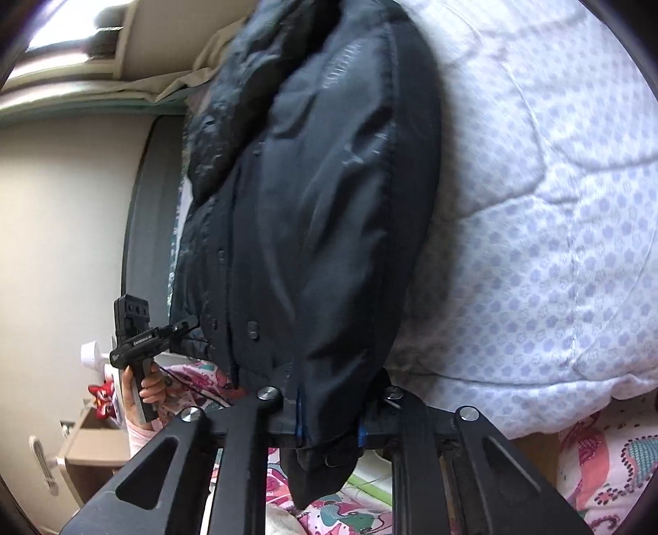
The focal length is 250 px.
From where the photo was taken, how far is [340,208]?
0.261ft

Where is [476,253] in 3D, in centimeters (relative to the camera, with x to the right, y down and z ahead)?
(6.0, -1.1, 8.8)

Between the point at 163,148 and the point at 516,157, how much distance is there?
139.6 cm

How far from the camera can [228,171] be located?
267 mm

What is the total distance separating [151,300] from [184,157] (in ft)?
2.257

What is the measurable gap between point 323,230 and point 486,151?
7.7 cm

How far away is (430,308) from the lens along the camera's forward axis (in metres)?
0.107

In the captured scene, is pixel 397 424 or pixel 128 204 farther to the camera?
pixel 128 204

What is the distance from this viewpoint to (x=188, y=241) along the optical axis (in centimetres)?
38.2

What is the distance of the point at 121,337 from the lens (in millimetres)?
302

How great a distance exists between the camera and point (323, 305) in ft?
0.267

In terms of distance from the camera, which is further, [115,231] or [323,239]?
[115,231]

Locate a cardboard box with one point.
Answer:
(95, 445)

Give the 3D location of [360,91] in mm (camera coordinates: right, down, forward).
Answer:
(14, -74, 78)

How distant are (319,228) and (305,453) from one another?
80 mm

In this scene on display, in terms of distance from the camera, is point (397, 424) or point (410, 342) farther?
point (410, 342)

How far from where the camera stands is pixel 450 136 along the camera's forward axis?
92 mm

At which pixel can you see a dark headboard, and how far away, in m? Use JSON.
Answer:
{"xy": [152, 214], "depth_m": 0.919}

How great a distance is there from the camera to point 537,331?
65 millimetres
